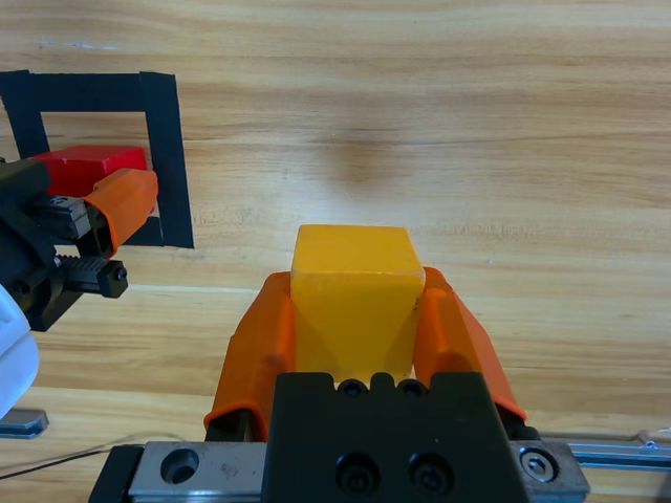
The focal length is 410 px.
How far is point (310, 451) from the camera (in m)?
0.07
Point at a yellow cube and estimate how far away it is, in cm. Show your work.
Location: (358, 277)
Edge pixels: (294, 303), (418, 303)
Apparent size = 418 - 294 = 124 px
Physical size ≈ 3.8 cm
Depth = focal length · physical size / apparent size = 410 · 3.8 / 124 = 12.6 cm
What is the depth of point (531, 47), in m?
0.21
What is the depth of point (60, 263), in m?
0.17
